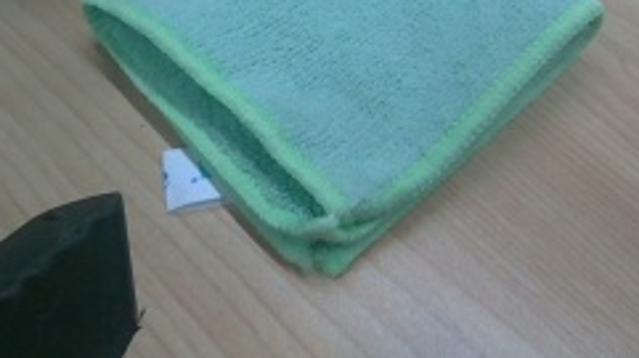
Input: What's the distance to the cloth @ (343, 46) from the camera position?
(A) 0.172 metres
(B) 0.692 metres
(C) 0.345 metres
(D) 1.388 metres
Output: (A) 0.172 metres
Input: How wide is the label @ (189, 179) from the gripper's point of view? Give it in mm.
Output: 13 millimetres
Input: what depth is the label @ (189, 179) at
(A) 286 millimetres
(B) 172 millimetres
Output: (B) 172 millimetres
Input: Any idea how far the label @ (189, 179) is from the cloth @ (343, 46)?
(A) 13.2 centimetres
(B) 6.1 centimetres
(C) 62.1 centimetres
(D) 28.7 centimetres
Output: (B) 6.1 centimetres
